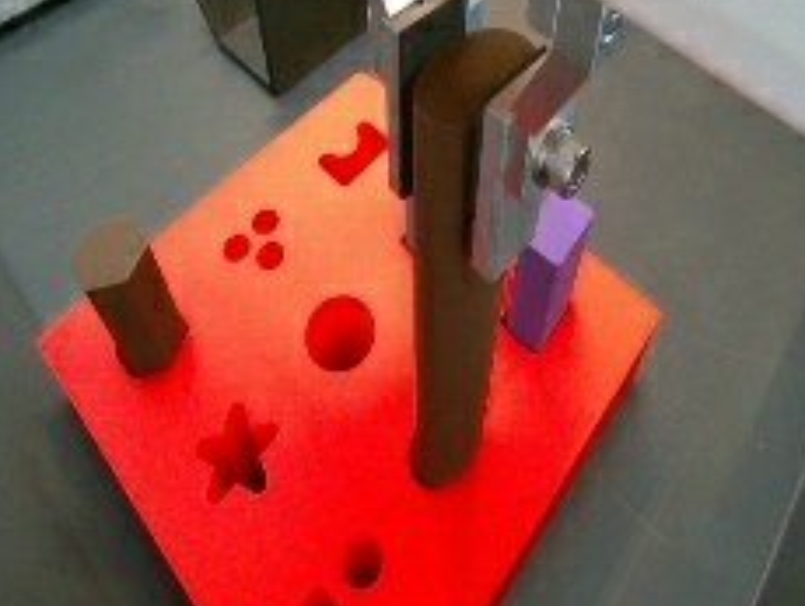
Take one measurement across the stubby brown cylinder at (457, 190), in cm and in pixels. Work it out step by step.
True size ≈ 14.8 cm
Endpoints: (419, 477), (479, 32)
Apparent size = √((479 - 419)² + (477 - 32)²) = 449 px
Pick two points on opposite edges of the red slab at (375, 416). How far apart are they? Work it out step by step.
True size ≈ 22.9 cm
Endpoints: (197, 204), (510, 576)
Apparent size = √((510 - 197)² + (576 - 204)²) = 486 px
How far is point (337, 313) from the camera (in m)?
0.294
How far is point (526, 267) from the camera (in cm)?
24.8
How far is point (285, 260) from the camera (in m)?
0.299
